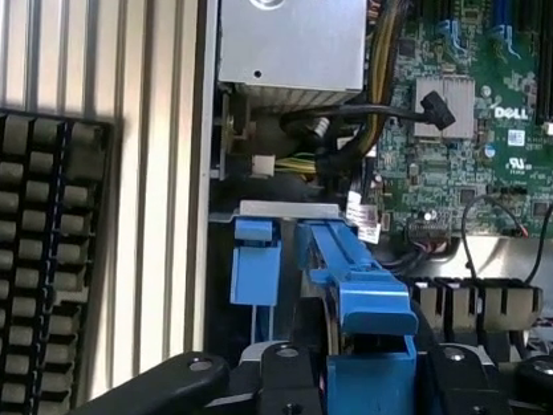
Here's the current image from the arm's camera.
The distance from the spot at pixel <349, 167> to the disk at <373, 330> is 20.1 centimeters.
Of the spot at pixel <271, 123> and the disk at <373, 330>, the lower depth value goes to the disk at <373, 330>.
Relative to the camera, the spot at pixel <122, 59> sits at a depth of 38.1 centimeters.
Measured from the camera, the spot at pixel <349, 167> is 31.0 centimeters away.
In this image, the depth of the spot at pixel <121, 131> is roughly 38.6 centimeters.
